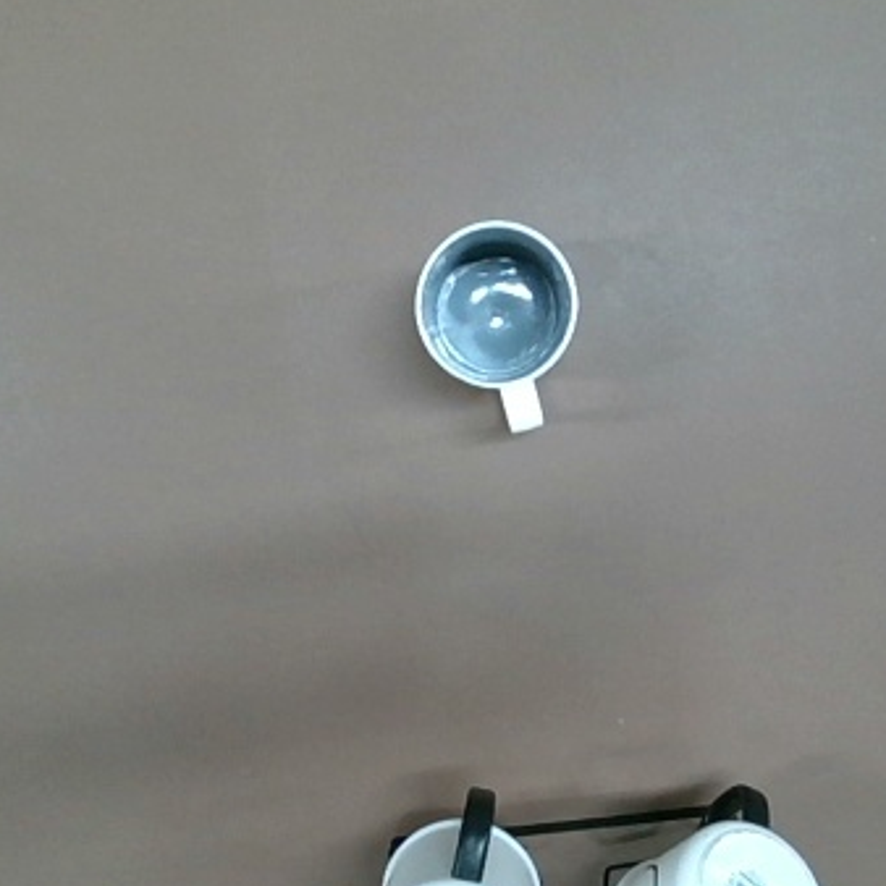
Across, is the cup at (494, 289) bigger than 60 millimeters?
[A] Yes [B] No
A
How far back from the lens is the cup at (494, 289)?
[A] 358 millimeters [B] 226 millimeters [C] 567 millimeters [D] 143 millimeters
C
